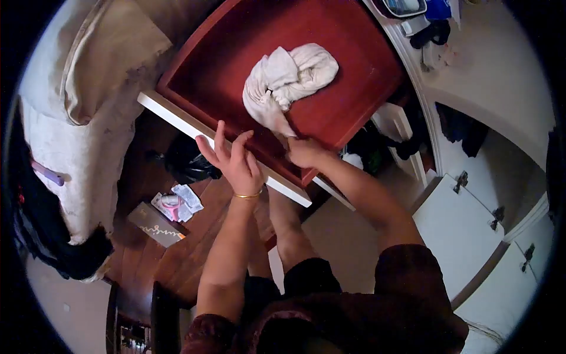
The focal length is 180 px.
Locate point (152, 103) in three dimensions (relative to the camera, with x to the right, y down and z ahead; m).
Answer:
(-0.229, -0.120, 0.237)

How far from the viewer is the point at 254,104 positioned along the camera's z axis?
40.8 centimetres

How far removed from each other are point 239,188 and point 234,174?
0.118 feet

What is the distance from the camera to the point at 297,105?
474mm

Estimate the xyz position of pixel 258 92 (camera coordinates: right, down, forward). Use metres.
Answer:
(-0.059, -0.194, 0.401)

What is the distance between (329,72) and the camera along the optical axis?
0.37m

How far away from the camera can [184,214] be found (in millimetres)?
925

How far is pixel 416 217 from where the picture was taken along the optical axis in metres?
0.55

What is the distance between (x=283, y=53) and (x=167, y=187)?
2.834 ft

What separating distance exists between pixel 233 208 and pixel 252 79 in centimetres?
29.1

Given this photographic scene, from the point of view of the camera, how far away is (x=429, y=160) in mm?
608

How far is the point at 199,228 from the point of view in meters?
1.07

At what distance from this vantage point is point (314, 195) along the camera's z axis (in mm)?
1036

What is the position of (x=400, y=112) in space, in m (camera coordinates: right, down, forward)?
(0.297, -0.155, 0.372)

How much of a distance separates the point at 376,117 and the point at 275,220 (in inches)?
20.83

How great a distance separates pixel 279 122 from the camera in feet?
1.47
